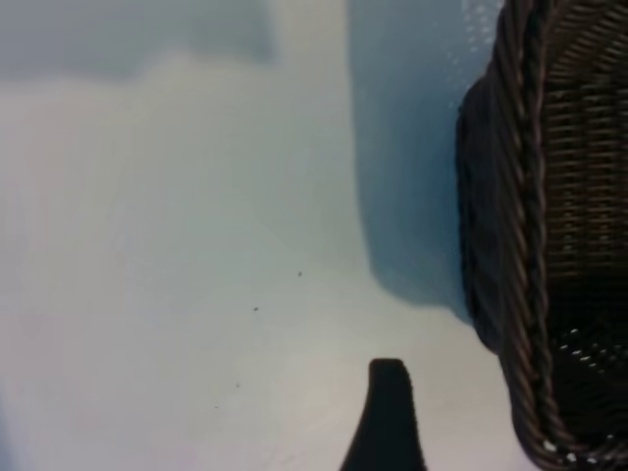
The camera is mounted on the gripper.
the surface at (24, 183) depth estimate = 22.3 cm.
the surface at (43, 137) depth (from camera) = 22.3 cm.
the surface at (354, 324) vs the surface at (87, 71) farther = The surface at (354, 324).
